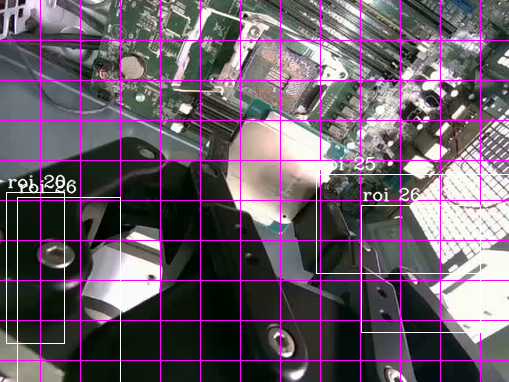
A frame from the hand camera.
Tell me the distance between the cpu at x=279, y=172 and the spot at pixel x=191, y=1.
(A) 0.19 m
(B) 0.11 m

A

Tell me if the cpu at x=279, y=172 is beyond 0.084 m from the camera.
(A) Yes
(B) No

A

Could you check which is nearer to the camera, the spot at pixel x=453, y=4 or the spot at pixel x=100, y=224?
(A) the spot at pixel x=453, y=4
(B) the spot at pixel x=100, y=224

B

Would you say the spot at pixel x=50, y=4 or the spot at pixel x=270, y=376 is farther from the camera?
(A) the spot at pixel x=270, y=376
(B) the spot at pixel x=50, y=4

B

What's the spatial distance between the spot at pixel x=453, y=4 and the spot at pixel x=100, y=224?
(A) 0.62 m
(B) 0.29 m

B

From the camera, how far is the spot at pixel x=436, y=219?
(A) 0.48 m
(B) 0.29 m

B

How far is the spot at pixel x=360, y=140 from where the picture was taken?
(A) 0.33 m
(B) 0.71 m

A

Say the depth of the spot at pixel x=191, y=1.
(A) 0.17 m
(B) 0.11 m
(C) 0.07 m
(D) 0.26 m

D

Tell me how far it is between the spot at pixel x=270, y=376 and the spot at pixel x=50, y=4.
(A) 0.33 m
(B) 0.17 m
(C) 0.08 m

A

